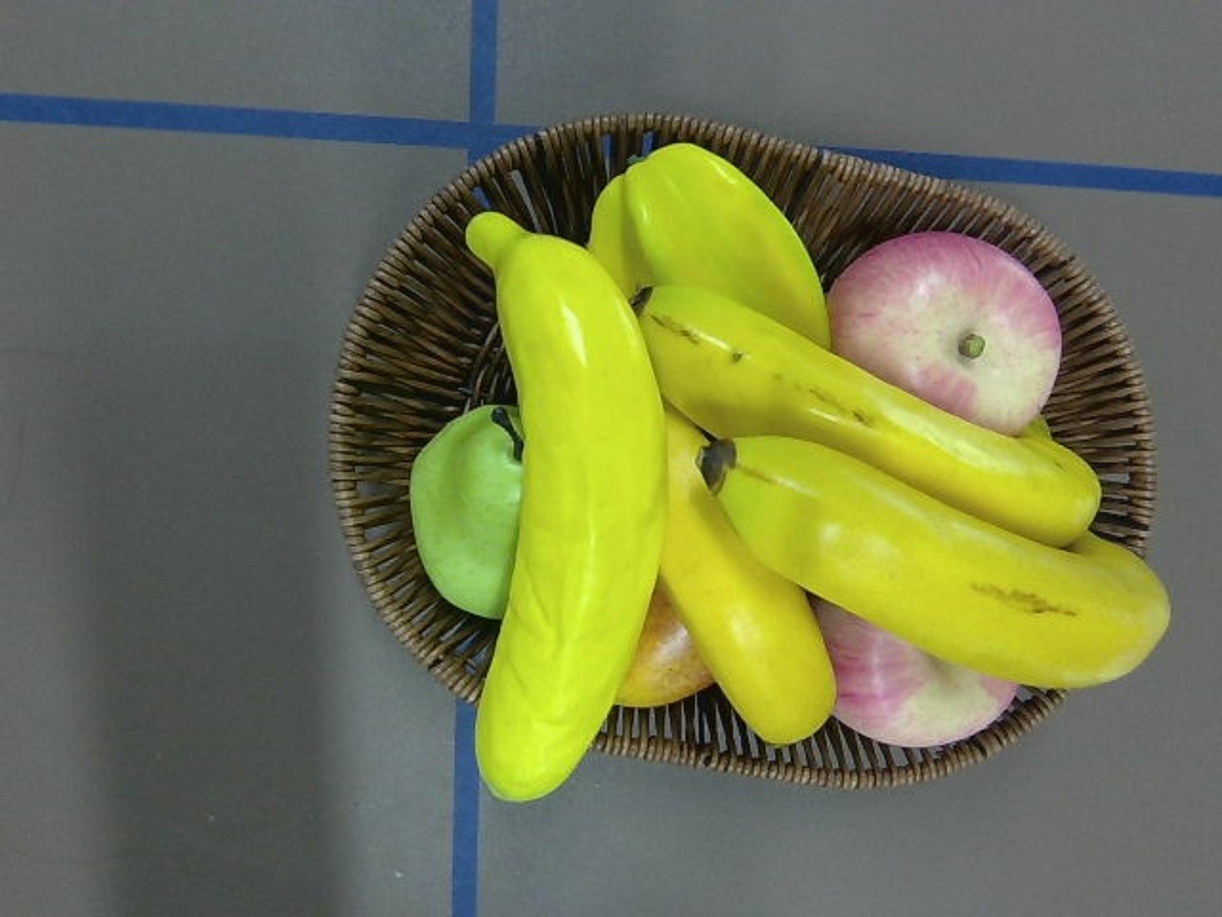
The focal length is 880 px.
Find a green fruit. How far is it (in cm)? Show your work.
Position in the image: (463, 537)
Edge pixels: (455, 603), (471, 411)
Apparent size = √((471 - 455)² + (603 - 411)²) = 193 px
True size ≈ 6.7 cm
Depth = focal length × true size / apparent size = 880 × 6.7 / 193 = 30.5 cm
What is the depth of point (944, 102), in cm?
36.7
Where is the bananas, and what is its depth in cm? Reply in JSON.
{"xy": [575, 497], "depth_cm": 24.4}
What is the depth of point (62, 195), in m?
0.328
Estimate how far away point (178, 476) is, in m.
0.338
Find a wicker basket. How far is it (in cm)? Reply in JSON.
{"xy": [384, 383], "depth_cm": 31.7}
